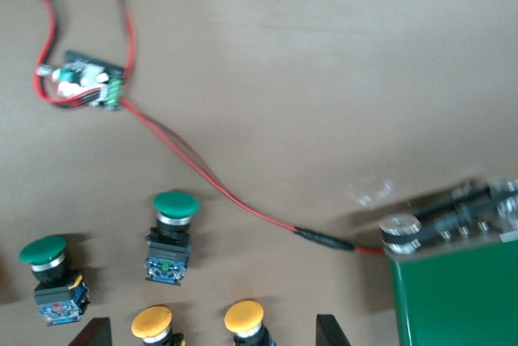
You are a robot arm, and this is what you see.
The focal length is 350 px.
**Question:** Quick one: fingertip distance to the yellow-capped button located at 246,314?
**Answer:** About 17.7 cm

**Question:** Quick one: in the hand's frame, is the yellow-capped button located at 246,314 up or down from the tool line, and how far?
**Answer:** Down: 6.9 cm

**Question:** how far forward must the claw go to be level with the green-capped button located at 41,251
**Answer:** About 13.9 cm

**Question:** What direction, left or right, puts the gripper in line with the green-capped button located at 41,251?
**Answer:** Left

